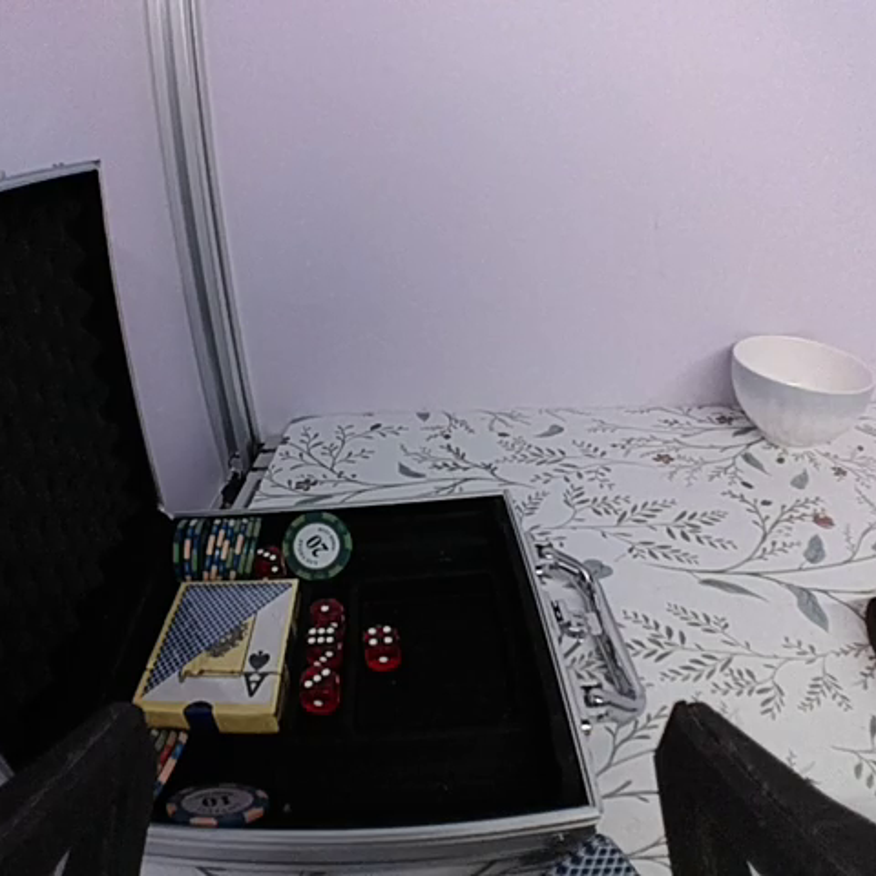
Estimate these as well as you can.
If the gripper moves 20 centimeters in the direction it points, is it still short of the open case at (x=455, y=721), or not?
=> No
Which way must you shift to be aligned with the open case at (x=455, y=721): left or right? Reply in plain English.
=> Pretty sure it's right.
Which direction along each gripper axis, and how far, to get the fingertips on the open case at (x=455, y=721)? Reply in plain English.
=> It's 2.0 centimeters right, 12.3 centimeters down and 10.0 centimeters forward.
